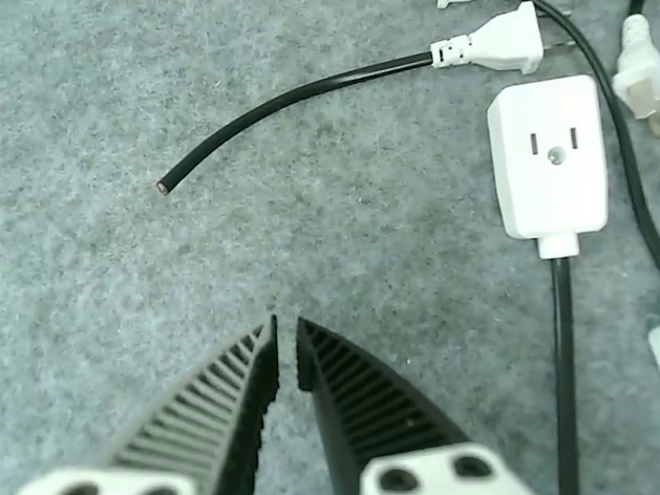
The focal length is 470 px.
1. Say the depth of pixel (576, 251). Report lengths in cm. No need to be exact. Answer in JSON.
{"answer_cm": 16}
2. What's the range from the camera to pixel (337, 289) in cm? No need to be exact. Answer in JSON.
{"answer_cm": 17}
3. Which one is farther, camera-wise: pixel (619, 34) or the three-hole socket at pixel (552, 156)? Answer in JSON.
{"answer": "pixel (619, 34)"}
